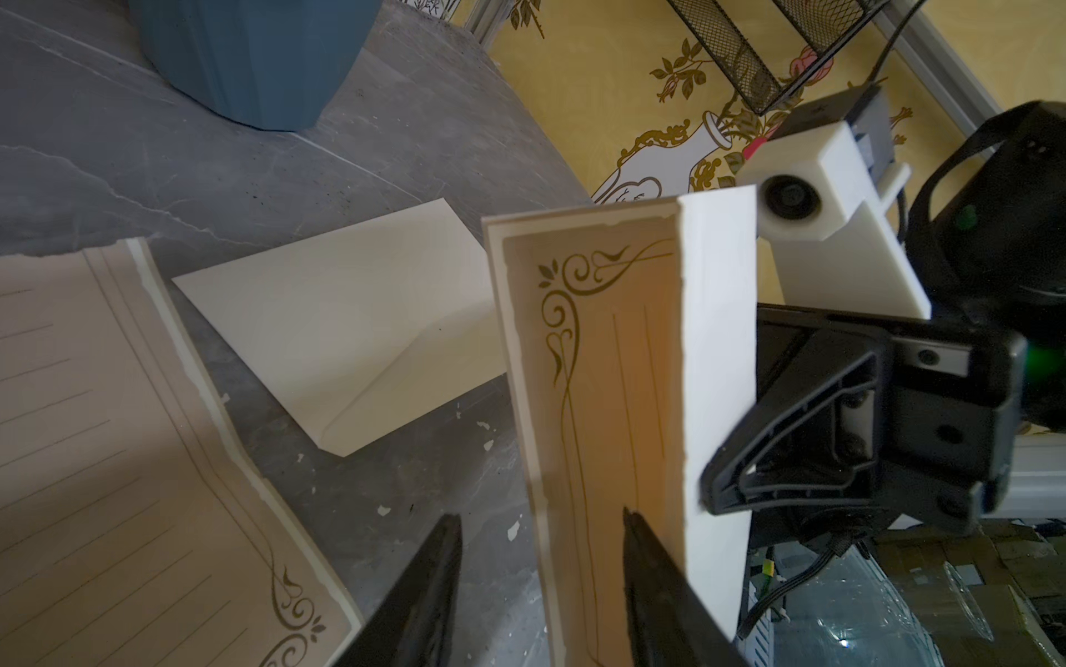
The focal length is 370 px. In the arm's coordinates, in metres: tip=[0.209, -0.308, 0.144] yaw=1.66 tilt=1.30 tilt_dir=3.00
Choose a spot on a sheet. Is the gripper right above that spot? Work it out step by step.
Sheet: pixel (161, 561)
Going straight down, the gripper lands at: (352, 603)
Gap right in the picture ≈ -0.075 m
Gap up in the picture ≈ 0.006 m
Picture right, in the arm's axes = (cos(yaw), sin(yaw)) = (cos(1.66), sin(1.66)) = (-0.089, 0.996)
Picture up, in the arm's axes = (-sin(yaw), cos(yaw)) = (-0.996, -0.089)
Move = gap right × picture right + gap up × picture up = -0.075 × (-0.089, 0.996) + 0.006 × (-0.996, -0.089) = (0.001, -0.075) m
Goal = tip + move = (0.209, -0.308) + (0.001, -0.075) = (0.210, -0.383) m
Length of the move = √(0.001² + (-0.075)²) = 0.075 m
Lined up (within 0.02 m)? 0.075 ≥ 0.02, so no
